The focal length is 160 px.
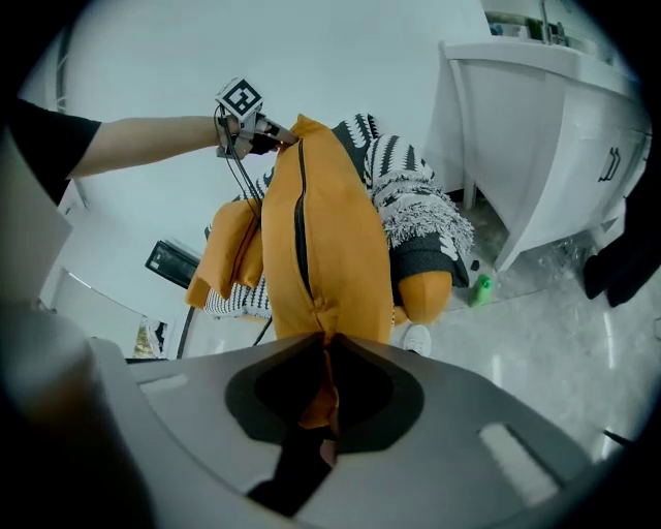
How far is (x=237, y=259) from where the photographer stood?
26.56 inches

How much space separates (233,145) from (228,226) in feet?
1.724

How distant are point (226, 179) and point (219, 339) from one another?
61.98 inches

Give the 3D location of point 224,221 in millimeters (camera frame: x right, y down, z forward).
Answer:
(-555, -204, 705)

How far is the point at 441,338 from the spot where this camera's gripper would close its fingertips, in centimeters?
68.6

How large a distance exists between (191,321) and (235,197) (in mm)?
2575

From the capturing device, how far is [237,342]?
1187 millimetres

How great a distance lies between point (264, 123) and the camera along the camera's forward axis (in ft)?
0.803

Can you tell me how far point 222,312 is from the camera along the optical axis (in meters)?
0.883

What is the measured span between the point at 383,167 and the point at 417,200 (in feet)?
0.498

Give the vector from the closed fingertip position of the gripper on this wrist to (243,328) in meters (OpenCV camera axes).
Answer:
(-0.777, 0.545, 1.107)

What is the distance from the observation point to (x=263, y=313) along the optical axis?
24.87 inches

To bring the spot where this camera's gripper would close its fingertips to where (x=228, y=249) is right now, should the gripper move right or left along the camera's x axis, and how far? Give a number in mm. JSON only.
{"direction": "left", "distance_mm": 474}

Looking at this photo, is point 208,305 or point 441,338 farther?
point 208,305

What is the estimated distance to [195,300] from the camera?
3.293ft

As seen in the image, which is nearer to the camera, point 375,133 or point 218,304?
point 375,133

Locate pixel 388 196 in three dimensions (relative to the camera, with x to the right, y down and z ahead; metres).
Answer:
(0.120, -0.135, 0.303)

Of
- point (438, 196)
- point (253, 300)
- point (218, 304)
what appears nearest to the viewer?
point (438, 196)

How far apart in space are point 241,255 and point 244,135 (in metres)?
0.566

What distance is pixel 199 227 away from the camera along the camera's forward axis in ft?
3.840

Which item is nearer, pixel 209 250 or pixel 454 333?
pixel 454 333

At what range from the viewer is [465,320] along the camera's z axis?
510 mm

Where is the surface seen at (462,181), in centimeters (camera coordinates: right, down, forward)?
(68.0, -41.4, 61.6)

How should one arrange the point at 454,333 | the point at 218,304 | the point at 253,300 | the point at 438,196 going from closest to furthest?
the point at 438,196, the point at 454,333, the point at 253,300, the point at 218,304

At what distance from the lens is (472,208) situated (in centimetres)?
65.9

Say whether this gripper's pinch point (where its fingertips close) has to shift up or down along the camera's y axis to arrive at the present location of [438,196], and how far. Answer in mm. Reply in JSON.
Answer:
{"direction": "up", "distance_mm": 179}

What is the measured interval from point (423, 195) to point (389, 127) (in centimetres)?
47.6
